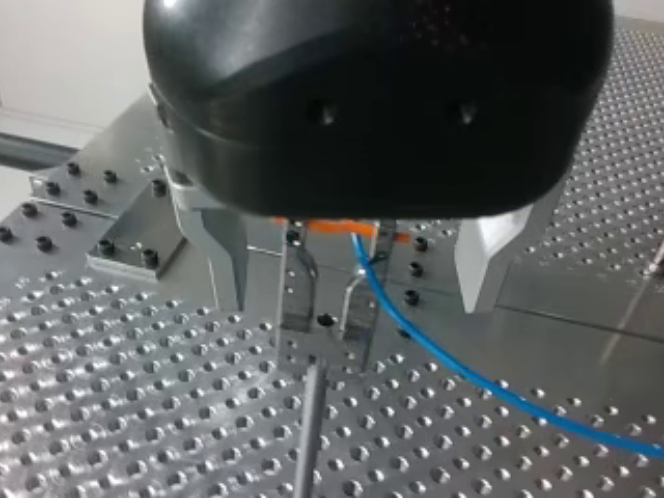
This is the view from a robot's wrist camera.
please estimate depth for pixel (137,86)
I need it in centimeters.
171.7 cm or so.
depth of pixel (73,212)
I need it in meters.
Estimated at 0.447 m.
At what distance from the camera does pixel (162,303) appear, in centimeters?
I'd say 38.2 cm.
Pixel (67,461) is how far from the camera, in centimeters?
I'd say 29.2 cm.
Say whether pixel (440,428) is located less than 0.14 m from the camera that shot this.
No
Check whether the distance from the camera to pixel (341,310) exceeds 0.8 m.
No
